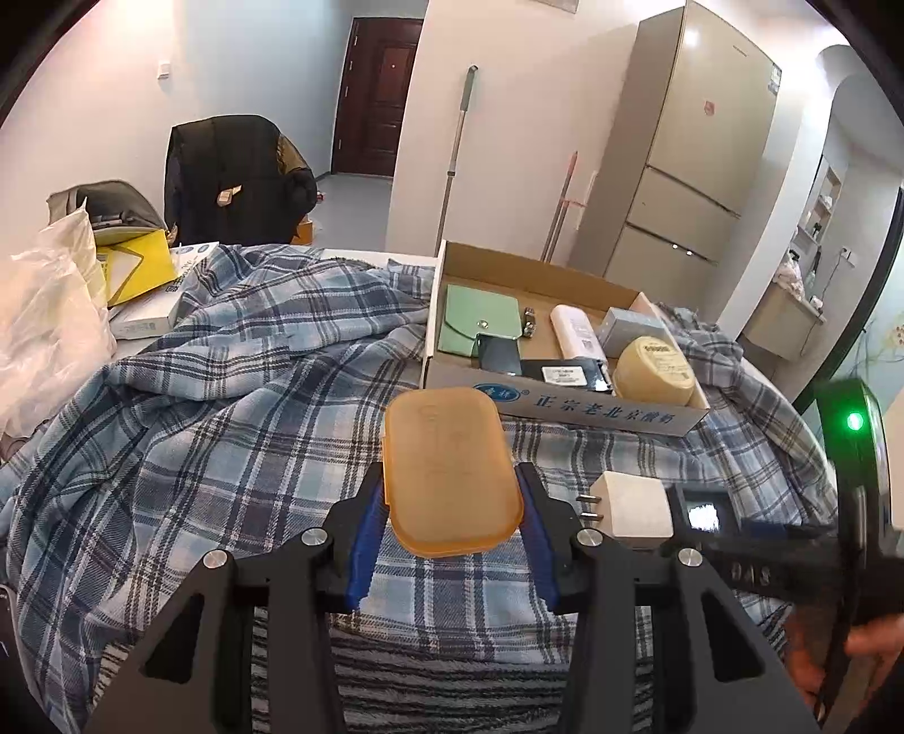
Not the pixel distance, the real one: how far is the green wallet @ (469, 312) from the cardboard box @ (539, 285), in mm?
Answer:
106 mm.
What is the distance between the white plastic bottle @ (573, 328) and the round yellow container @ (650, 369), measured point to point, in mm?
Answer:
91 mm.
